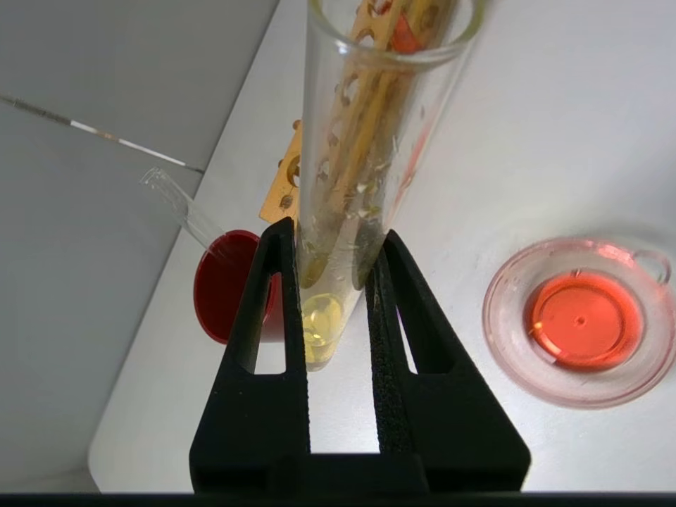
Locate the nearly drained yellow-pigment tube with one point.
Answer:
[366, 140]

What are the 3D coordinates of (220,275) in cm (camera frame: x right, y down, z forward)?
(-9.3, 1.8, 35.2)

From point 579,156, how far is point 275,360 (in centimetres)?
26.9

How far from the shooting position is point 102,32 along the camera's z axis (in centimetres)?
35.1

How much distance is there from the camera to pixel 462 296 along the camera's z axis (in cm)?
32.3

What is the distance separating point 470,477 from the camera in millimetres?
68

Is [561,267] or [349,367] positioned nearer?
[561,267]

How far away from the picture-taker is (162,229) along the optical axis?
0.480 m

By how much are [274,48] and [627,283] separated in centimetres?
36.8

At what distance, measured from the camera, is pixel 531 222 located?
0.306 m

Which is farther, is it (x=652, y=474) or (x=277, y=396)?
(x=652, y=474)

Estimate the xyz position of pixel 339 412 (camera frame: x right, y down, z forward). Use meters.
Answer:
(0.001, 0.125, 0.359)

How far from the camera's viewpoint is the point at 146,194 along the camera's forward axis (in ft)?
1.466

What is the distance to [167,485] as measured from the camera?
453 mm

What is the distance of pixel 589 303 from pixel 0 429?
54.8 cm

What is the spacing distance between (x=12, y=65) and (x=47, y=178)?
94 millimetres

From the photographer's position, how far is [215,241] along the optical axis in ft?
1.089

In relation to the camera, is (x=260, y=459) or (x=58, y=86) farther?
(x=58, y=86)
